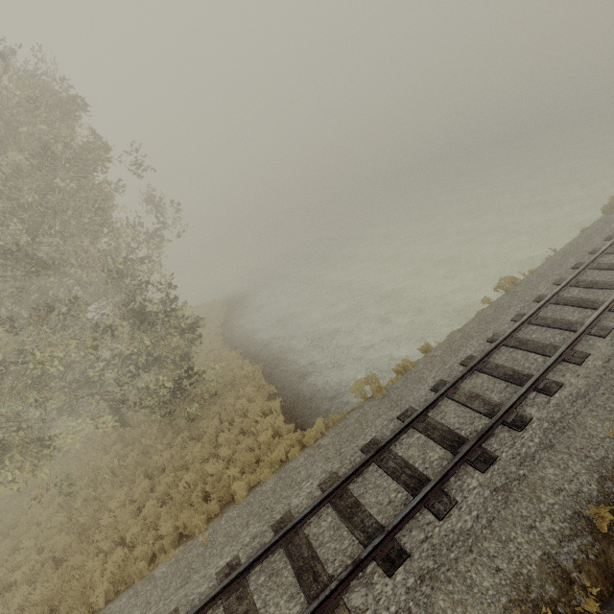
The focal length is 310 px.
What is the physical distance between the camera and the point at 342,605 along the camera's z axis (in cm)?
535

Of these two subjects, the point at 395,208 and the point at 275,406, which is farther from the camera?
the point at 395,208

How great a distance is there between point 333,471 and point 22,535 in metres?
11.2

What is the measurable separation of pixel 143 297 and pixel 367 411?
890 centimetres

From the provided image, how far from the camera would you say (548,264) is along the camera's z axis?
44.1ft

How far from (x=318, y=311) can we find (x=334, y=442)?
11755 mm

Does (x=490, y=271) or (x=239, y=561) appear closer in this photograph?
(x=239, y=561)

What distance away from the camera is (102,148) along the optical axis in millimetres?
11703

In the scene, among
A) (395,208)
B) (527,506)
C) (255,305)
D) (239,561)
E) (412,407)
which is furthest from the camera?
(395,208)

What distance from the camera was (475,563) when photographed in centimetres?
537

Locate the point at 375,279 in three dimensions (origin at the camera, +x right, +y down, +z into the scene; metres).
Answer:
(4.89, -1.95, 21.89)

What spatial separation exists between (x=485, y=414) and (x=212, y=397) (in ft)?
33.5

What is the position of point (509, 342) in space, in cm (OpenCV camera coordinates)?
(636, 113, 962)

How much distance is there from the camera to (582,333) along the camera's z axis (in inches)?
348

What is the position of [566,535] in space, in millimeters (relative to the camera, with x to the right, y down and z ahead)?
(4507, 3974, 5332)

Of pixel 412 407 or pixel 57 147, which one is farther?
pixel 57 147

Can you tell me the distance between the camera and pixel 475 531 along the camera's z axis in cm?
575

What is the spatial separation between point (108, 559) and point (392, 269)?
2087 centimetres

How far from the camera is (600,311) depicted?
9180 millimetres

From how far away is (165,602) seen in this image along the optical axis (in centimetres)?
656

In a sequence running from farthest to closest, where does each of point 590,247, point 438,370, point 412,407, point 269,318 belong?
1. point 269,318
2. point 590,247
3. point 438,370
4. point 412,407

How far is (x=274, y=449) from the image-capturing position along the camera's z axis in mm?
9820
